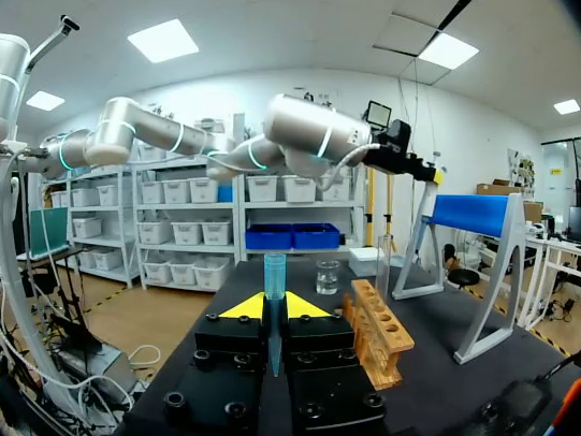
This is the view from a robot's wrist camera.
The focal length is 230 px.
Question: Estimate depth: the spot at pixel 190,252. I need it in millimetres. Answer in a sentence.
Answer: From the viewpoint of this photo, the spot at pixel 190,252 is 2397 millimetres away.

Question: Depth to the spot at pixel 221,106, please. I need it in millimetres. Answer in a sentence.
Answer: The depth of the spot at pixel 221,106 is 2427 millimetres.

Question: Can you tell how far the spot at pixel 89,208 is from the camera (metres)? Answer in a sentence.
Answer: Seen from the camera, the spot at pixel 89,208 lies at a depth of 1.990 metres.

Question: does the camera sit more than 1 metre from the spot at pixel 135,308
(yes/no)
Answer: Yes

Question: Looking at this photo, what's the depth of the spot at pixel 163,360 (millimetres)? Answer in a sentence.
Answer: The spot at pixel 163,360 has a depth from the camera of 1079 millimetres.

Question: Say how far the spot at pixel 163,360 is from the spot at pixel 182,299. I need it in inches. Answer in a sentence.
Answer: The distance of the spot at pixel 163,360 from the spot at pixel 182,299 is about 38.0 inches.

